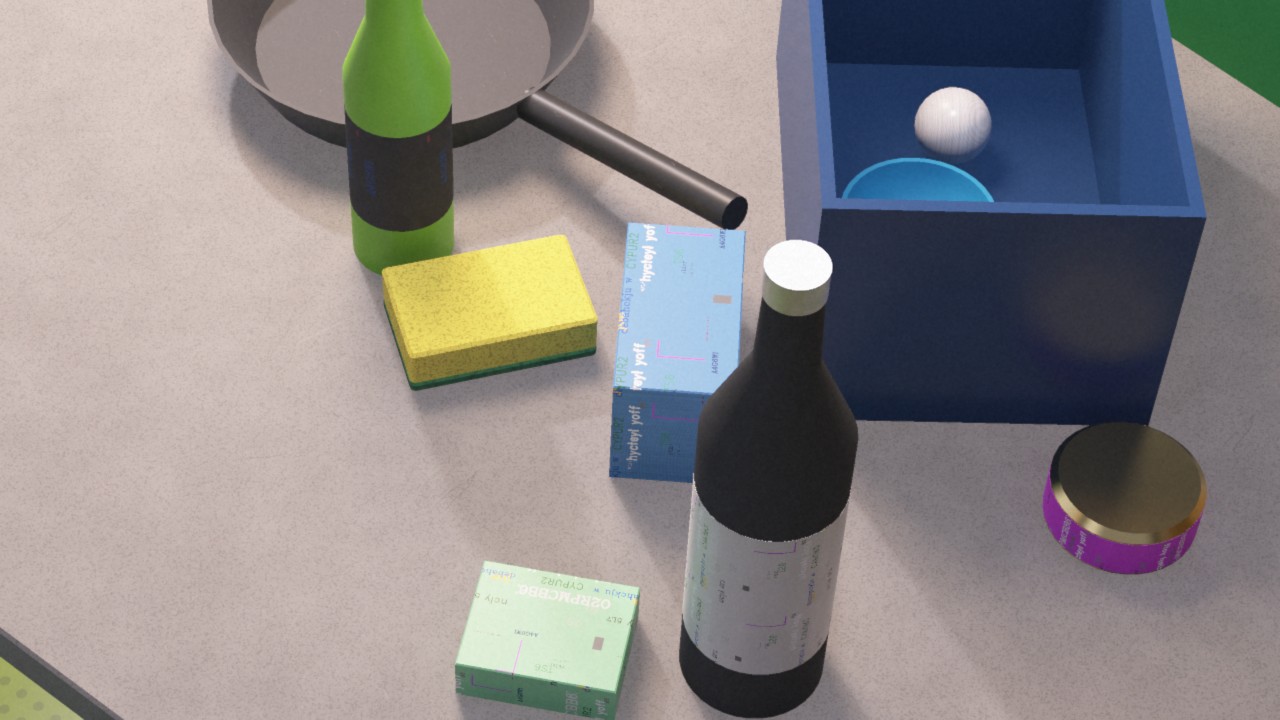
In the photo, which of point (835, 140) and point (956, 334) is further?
point (835, 140)

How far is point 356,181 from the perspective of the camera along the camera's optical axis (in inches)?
60.71

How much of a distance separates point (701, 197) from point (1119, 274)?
248 millimetres

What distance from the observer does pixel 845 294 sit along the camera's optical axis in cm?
144.9

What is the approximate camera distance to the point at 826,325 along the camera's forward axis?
4.815 ft

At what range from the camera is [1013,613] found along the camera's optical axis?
144.4 cm

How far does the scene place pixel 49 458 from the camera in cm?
148.9

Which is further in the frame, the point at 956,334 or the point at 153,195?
the point at 153,195

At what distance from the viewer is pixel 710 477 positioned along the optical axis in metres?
1.272

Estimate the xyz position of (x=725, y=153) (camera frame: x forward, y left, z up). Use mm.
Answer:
(1665, -53, 127)

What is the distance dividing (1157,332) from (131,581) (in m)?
0.568

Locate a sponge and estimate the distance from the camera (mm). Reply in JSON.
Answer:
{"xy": [489, 312], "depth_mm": 1530}

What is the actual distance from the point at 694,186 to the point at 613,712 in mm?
327

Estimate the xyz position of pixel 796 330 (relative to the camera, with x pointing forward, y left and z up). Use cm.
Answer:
(120.3, -6.9, 1.3)

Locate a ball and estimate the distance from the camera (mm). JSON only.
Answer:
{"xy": [953, 125], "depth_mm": 1628}

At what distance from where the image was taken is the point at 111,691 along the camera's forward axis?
4.561 ft

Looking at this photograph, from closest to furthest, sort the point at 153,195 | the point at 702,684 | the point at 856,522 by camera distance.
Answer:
1. the point at 702,684
2. the point at 856,522
3. the point at 153,195

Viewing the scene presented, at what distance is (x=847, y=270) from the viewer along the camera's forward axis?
1.435 m

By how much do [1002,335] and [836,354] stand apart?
0.091 meters
